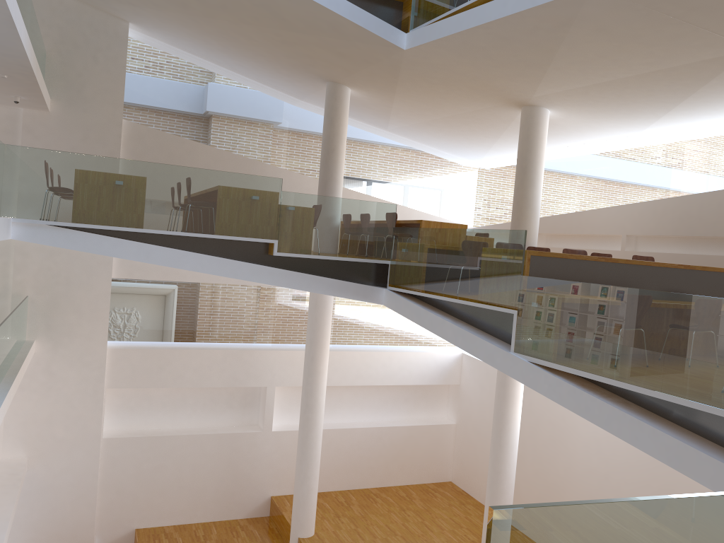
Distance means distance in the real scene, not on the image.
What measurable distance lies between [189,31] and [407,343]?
7.70 metres

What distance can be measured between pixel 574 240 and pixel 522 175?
2511 millimetres

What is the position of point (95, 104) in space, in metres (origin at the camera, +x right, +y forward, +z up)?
(-4.62, 10.86, 2.89)

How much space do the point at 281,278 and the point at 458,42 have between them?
11.9 feet

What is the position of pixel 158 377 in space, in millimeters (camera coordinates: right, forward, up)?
(-3794, 11702, -1986)

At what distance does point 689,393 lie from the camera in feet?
15.0

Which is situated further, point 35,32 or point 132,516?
point 132,516

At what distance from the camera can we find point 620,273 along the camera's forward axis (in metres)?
6.72

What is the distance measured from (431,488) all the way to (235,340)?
217 inches

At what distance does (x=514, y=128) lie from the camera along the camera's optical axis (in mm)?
10976

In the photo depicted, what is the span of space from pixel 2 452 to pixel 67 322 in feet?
7.96

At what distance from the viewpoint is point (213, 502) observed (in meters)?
12.3

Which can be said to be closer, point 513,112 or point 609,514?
point 609,514

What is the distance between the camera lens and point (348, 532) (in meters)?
11.4

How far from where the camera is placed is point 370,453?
44.4 feet

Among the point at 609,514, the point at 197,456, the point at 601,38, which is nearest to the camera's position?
the point at 609,514

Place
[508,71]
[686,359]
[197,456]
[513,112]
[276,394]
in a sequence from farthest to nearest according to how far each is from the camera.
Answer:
[276,394] > [197,456] > [513,112] > [508,71] > [686,359]

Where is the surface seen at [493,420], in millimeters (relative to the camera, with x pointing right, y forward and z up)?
(2084, 9912, -2353)

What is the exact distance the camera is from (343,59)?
9438mm

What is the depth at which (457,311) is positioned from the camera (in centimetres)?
747

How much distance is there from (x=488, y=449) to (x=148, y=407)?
6956 millimetres

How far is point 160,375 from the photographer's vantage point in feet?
38.4

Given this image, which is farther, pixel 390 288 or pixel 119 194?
pixel 390 288
